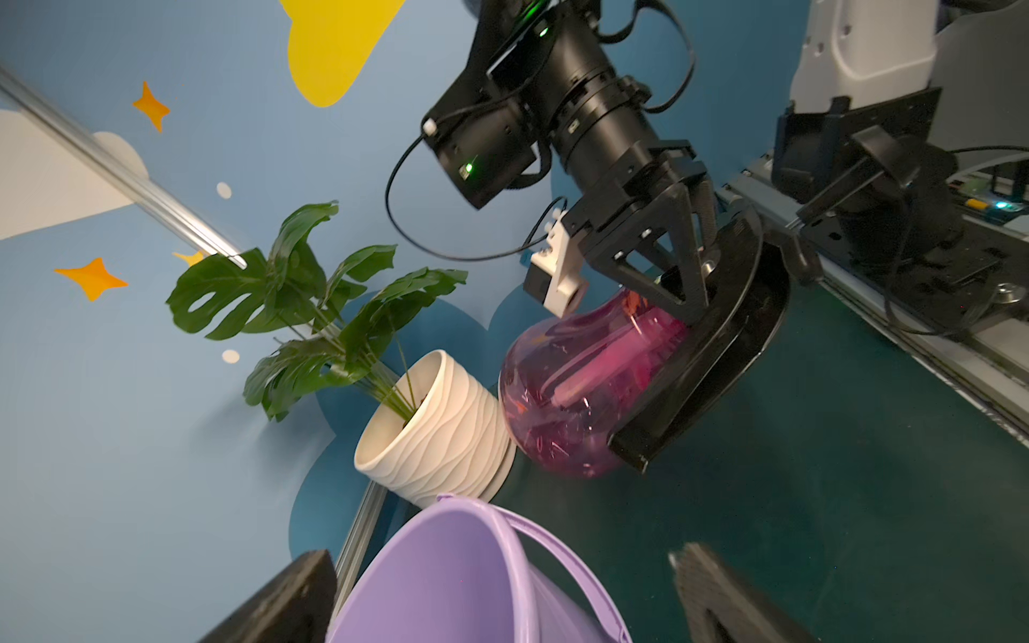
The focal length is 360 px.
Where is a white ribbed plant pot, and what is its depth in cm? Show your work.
Location: (452, 451)
Opposite edges: (401, 496), (484, 388)
Span in pixels = √((484 − 401)² + (496 − 388)²) = 136 px
Physical span ≈ 17.3 cm
Distance from the camera = focal length × physical span / span in pixels = 360 × 17.3 / 136 = 45.8 cm
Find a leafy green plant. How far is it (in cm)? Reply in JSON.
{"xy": [280, 293], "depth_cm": 43.0}
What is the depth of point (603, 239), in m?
0.222
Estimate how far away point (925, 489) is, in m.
0.222
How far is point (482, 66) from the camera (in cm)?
22.0
